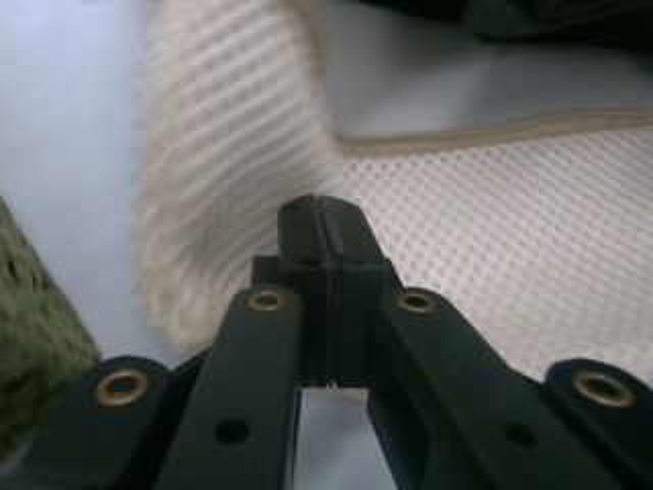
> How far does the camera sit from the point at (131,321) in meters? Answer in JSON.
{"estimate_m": 0.113}
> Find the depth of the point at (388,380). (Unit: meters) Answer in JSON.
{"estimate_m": 0.075}
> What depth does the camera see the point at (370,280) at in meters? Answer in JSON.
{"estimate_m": 0.084}
